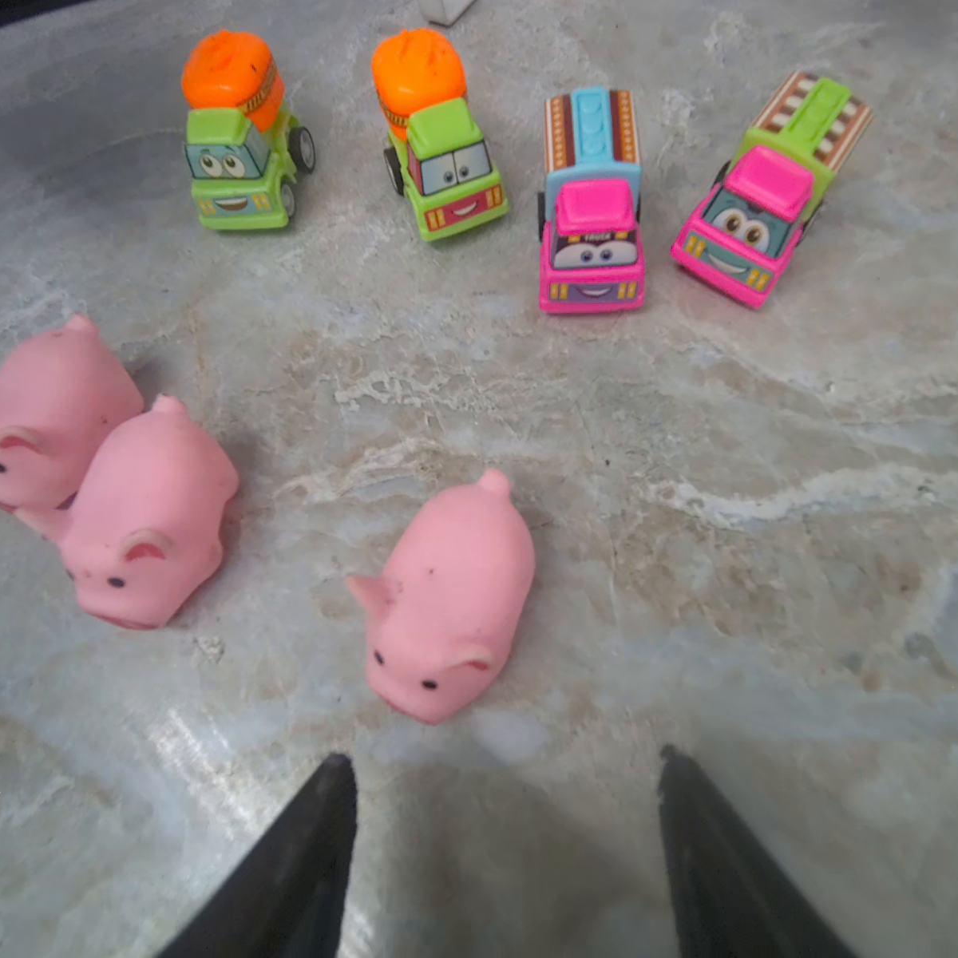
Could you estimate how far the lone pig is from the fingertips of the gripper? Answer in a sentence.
The lone pig is located 3.3 cm from the end effector's fingertips.
